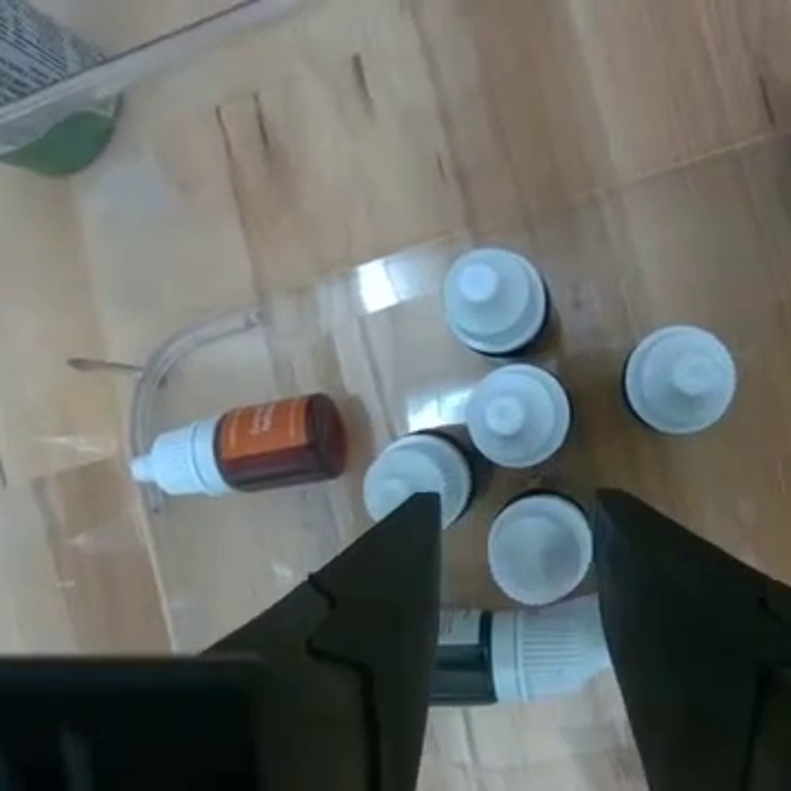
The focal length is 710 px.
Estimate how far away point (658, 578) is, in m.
0.079
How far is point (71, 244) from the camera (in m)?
0.183
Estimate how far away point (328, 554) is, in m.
0.167
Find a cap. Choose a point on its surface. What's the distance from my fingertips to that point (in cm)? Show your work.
Where the fingertips would meet: at (524, 527), depth ≈ 11.0 cm
Cap: at (519, 403), depth ≈ 12.3 cm
Forward = object depth - fingertip depth = 12.3 - 11.0 = 1.3 cm
Right of the fingertips ≈ 0.0 cm
Down from the fingertips ≈ -1.9 cm
Straight-line distance = √(forward² + right² + down²) = √(1.3² + 0.0² + (-1.9)²) = 2.3 cm
